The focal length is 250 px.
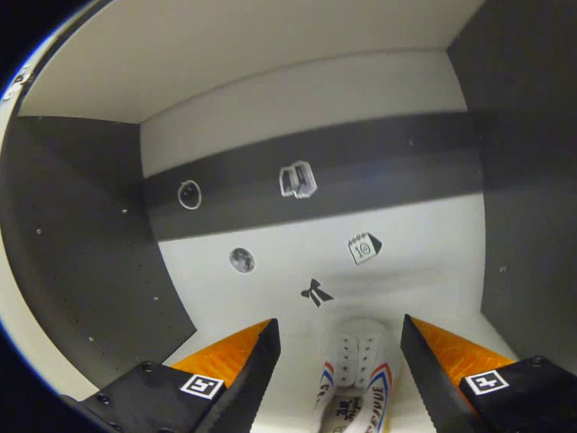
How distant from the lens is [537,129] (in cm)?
10.0

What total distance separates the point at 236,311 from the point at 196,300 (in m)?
0.064

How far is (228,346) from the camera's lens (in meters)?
0.111

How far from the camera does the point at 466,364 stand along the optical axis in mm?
66

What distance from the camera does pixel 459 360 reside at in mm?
71

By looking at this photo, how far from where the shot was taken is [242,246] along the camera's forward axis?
27.9 centimetres

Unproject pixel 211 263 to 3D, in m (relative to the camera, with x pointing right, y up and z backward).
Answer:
(-0.098, -0.064, -0.292)

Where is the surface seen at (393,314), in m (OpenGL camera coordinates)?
(0.125, -0.140, -0.262)

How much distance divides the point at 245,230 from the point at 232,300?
0.108 meters

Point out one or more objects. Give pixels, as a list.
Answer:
- white shoe (353, 398)

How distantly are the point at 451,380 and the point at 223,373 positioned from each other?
0.094 m

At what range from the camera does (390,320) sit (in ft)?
0.862

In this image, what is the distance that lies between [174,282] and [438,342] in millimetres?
328

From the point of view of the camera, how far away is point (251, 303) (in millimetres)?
292

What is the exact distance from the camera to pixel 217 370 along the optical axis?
85mm
